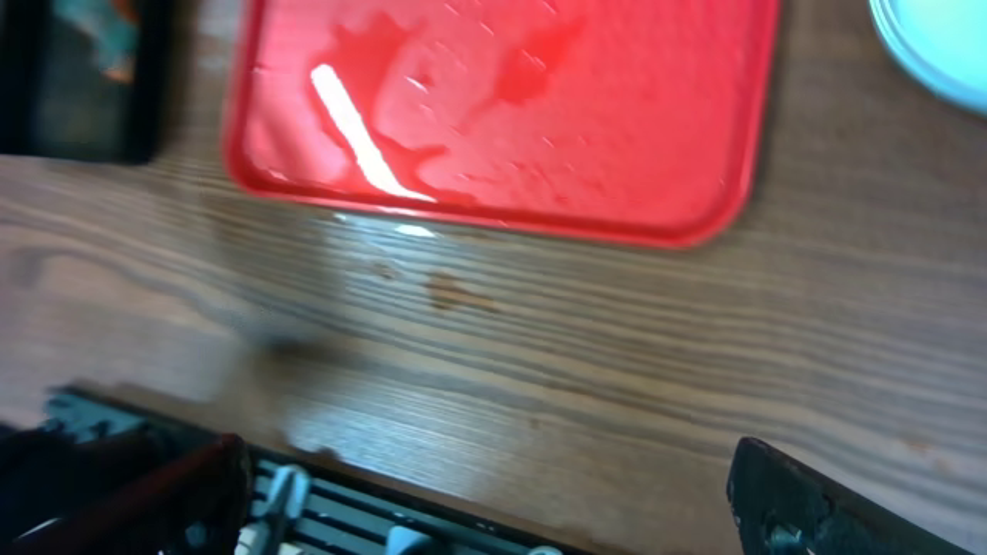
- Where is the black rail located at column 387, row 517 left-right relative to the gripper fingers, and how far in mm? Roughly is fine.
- left by 77 millimetres
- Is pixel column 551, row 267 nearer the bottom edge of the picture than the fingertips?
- no
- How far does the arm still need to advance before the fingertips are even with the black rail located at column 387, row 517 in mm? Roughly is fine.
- ~192 millimetres
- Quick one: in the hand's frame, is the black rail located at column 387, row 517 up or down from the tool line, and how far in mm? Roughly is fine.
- down by 248 millimetres
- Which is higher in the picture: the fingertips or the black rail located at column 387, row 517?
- the fingertips
